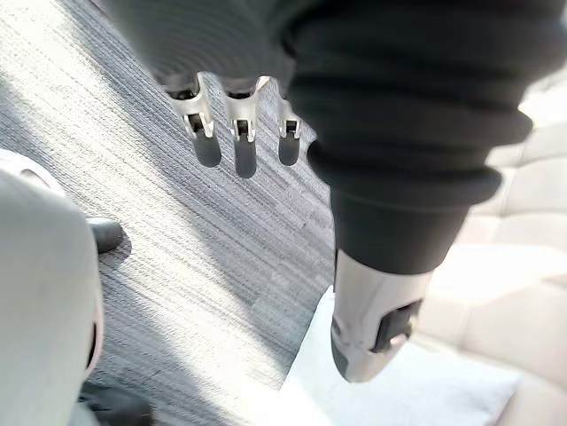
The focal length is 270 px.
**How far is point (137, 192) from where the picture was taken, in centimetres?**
52.8 centimetres

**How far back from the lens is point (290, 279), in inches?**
26.1 inches

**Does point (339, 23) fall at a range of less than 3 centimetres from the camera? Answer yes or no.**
no

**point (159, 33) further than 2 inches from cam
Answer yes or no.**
yes

